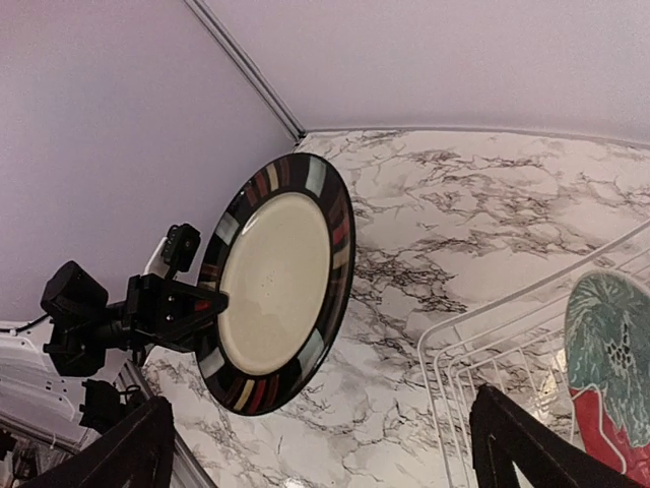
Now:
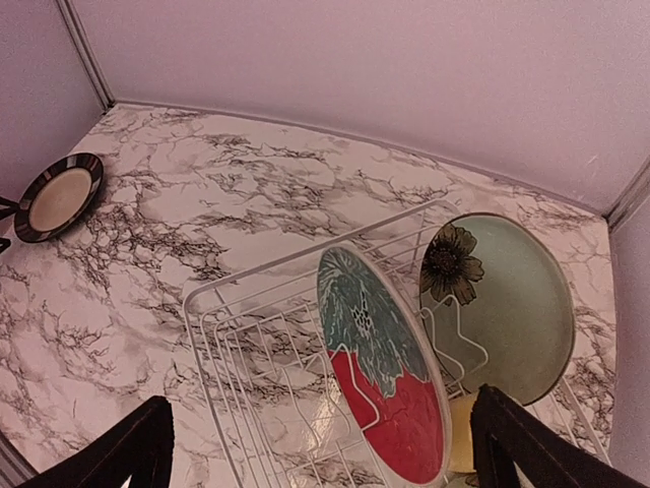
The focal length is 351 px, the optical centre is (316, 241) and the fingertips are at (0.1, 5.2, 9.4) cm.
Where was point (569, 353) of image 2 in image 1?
out of view
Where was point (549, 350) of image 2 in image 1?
out of view
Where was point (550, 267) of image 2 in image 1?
out of view
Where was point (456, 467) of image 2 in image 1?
out of view
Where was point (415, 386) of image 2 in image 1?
out of view
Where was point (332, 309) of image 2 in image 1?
[581, 342]
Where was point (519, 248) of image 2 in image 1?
out of view
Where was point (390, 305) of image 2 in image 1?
out of view
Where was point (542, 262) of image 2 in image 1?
out of view
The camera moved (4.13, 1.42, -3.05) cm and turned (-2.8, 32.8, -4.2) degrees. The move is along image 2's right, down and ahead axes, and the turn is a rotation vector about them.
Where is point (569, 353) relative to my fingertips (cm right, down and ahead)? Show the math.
Same point in image 1: out of view, so can't triangulate
Estimated depth ~ 21.7 cm
Right of the camera ~ 20.0 cm
Down from the camera ~ 8.8 cm
Offset = (right, down, depth) - fingertips = (20.0, 8.8, 21.7) - (0.1, 5.2, 9.4) = (19.9, 3.6, 12.3) cm
If I closed now, would that point be between the fingertips? no
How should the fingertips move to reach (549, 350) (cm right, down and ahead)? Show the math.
Same point in image 1: out of view, so can't triangulate
Estimated depth ~ 23.8 cm
Right of the camera ~ 19.5 cm
Down from the camera ~ 9.1 cm
Offset = (right, down, depth) - fingertips = (19.5, 9.1, 23.8) - (0.1, 5.2, 9.4) = (19.4, 3.9, 14.4) cm
If I closed now, would that point be between the fingertips? no
